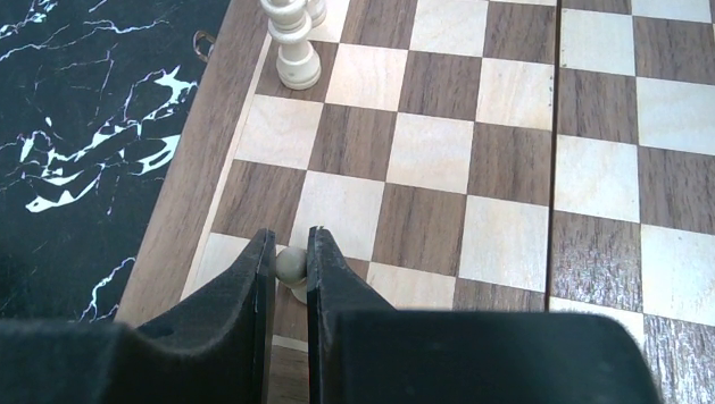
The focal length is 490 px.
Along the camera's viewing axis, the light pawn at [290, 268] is 16cm out.
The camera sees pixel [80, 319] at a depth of 19cm.
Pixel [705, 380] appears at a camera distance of 16cm.
